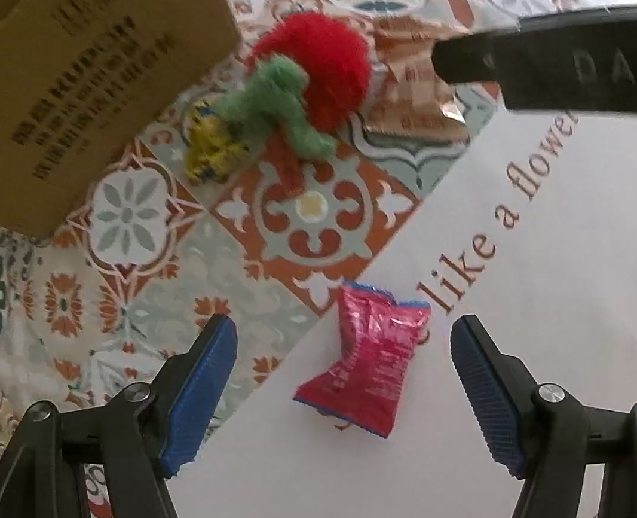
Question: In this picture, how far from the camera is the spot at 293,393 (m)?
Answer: 0.213

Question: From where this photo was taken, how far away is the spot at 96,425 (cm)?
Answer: 7.3

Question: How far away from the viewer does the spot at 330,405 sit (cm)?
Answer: 18.8

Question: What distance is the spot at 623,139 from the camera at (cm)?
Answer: 20.6

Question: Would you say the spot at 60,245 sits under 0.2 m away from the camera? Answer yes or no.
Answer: no

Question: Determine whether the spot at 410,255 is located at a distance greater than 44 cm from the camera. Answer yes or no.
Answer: no

